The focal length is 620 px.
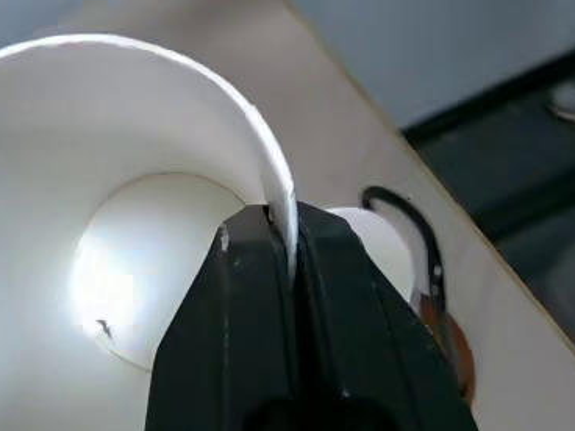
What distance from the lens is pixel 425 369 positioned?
65mm

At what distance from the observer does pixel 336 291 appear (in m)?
0.070

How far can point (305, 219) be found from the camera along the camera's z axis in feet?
0.268

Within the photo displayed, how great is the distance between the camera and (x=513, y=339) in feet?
1.153

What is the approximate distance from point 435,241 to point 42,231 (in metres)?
0.290

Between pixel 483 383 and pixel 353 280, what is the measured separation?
0.976 feet

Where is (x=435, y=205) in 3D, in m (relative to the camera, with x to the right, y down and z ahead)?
(0.092, -0.007, 0.404)

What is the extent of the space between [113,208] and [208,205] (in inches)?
1.01

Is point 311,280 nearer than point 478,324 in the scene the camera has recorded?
Yes

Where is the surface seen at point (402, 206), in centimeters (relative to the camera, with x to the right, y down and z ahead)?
(7.2, -0.6, 40.9)

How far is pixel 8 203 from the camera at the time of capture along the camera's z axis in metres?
0.126

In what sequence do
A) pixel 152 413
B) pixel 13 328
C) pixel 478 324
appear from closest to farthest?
1. pixel 152 413
2. pixel 13 328
3. pixel 478 324

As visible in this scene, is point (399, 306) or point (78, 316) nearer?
point (399, 306)

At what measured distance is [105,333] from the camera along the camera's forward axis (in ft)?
0.492

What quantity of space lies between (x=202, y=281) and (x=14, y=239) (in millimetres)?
79

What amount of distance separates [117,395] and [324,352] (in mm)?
91

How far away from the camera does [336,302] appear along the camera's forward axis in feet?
0.226

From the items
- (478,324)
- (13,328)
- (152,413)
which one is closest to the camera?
(152,413)

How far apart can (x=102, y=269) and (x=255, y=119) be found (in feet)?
0.267

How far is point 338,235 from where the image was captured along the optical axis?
0.079m

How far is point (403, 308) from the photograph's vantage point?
71 mm

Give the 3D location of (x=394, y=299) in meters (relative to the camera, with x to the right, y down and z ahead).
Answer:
(0.012, 0.009, 0.071)
